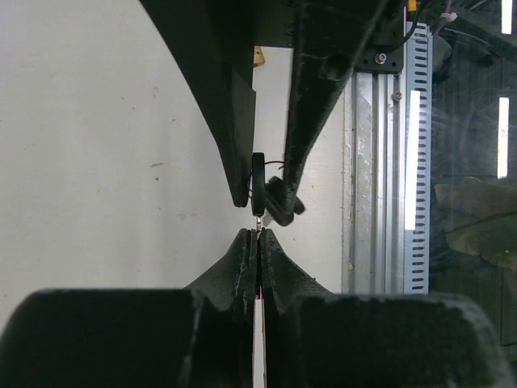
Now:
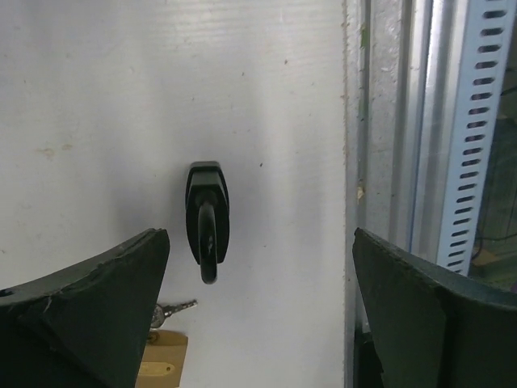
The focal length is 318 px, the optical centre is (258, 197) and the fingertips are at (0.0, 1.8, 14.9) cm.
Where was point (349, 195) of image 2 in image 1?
[344, 266]
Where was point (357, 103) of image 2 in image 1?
[349, 212]
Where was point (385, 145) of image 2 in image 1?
[365, 237]
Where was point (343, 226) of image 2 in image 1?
[340, 286]
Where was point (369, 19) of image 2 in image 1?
[355, 171]
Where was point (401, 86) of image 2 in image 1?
[373, 206]
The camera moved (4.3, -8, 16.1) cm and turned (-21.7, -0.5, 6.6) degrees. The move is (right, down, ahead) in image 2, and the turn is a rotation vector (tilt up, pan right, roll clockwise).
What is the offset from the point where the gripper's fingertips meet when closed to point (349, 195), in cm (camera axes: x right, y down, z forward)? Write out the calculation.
In image 1: (344, 266)
Lens distortion: small
With the camera's turn undone = (344, 266) rotated by (21.7, 0.5, -6.6) degrees = (347, 134)
Shift in y = 134 − 195 = -61 px
Pixels from centre = 134 − 197 = -63 px
Depth = (focal length × move down − pixels from centre × move ahead) / shift = (318 × (-8) − (-63) × 16.1) / (-61) = (-2544 − (-1014.3)) / (-61) = -1529.7 / (-61) = 25.1 cm
Right of the camera = (x − centre x) × depth / focal length = (349 − 258) × 25.1 / 318 = 7.2 cm
Down from the camera = (y − centre y) × depth / focal length = (195 − 197) × 25.1 / 318 = -0.2 cm
From the fingertips = (right, down, depth) − fingertips = (7.2, -0.2, 25.1) − (0.0, 1.8, 14.9) = (7.2, -2.0, 10.2) cm
Between the fingers? no
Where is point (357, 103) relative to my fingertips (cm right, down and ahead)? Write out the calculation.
In image 1: (349, 212)
Lens distortion: small
With the camera's turn undone = (349, 212) rotated by (21.7, 0.5, -6.6) degrees = (352, 76)
Shift in y = 76 − 103 = -27 px
Pixels from centre = 76 − 197 = -121 px
Depth = (focal length × move down − pixels from centre × move ahead) / shift = (318 × (-8) − (-121) × 16.1) / (-27) = (-2544 − (-1948.1)) / (-27) = -595.9 / (-27) = 22.1 cm
Right of the camera = (x − centre x) × depth / focal length = (357 − 258) × 22.1 / 318 = 6.9 cm
Down from the camera = (y − centre y) × depth / focal length = (103 − 197) × 22.1 / 318 = -6.5 cm
From the fingertips = (right, down, depth) − fingertips = (6.9, -6.5, 22.1) − (0.0, 1.8, 14.9) = (6.9, -8.3, 7.2) cm
Between the fingers? no
